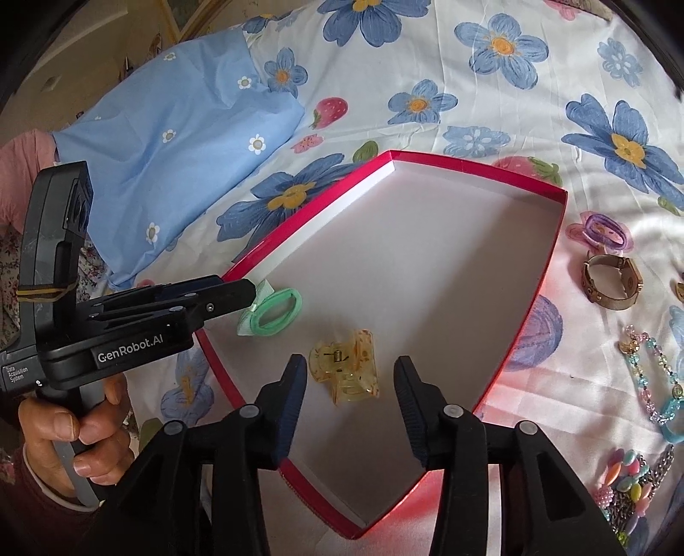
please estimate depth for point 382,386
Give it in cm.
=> 14.4cm.
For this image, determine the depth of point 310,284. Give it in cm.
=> 21.7cm.
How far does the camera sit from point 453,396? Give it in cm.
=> 12.6cm.
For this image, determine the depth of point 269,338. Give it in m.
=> 0.194m.
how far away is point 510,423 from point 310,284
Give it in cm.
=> 17.8cm.
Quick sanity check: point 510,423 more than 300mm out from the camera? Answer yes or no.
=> No.
